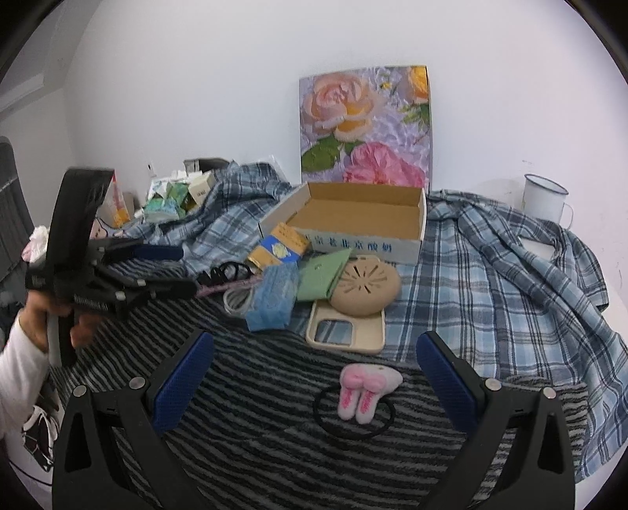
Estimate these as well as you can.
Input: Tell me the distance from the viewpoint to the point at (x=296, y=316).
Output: 10.0 in
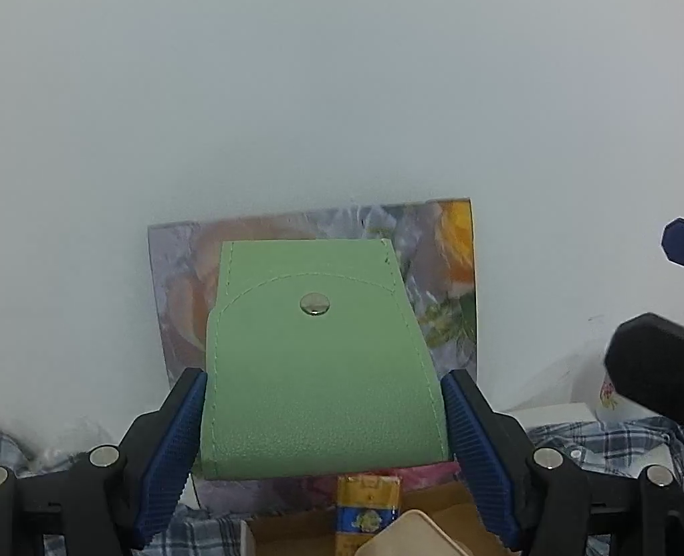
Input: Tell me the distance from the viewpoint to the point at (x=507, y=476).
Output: 2.7 in
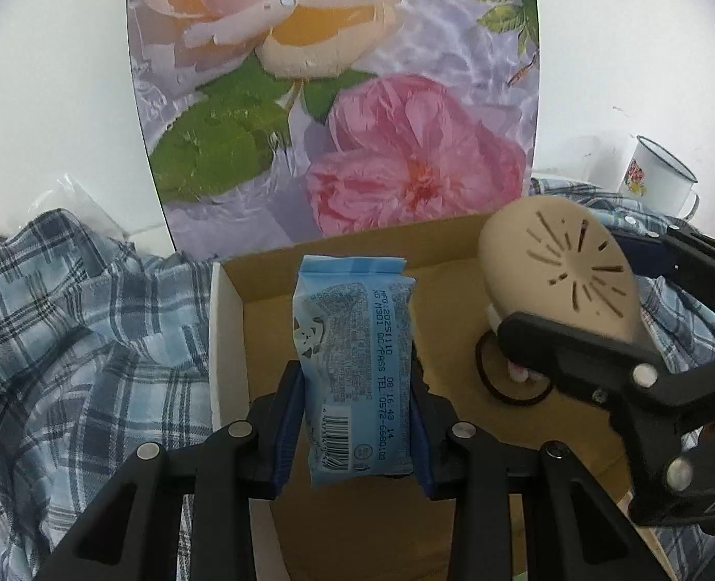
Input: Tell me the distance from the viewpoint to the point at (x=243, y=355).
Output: 6.6 in
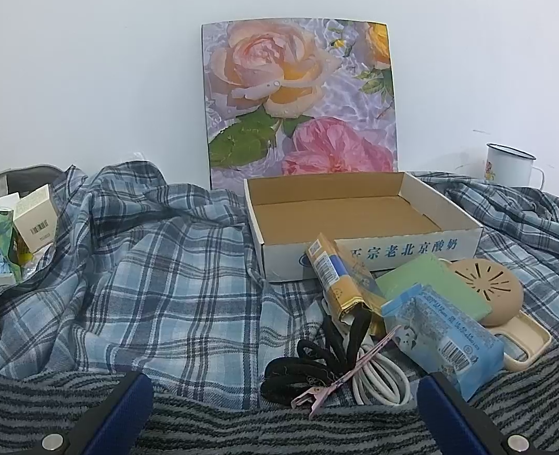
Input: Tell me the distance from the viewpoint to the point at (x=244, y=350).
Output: 8.2 in
